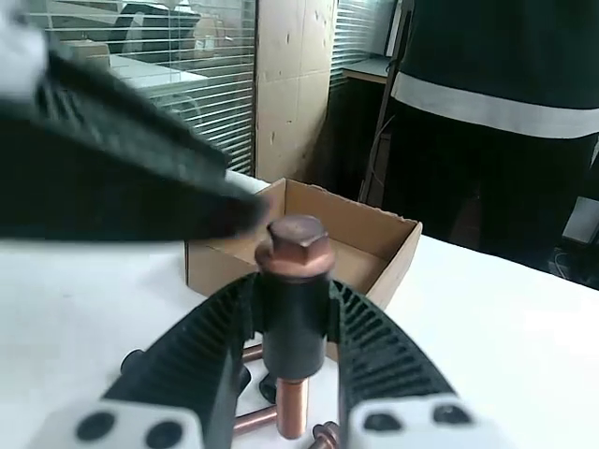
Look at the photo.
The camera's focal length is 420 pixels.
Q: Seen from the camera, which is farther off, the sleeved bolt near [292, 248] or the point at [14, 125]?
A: The sleeved bolt near [292, 248]
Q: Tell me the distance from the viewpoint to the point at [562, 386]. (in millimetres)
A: Roughly 318 mm
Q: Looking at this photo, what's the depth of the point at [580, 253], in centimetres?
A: Roughly 187.8 cm
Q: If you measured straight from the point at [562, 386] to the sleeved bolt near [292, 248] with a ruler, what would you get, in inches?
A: Roughly 12.1 in
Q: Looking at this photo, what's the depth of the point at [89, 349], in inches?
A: Roughly 11.3 in
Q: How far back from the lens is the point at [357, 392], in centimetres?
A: Roughly 8.4 cm
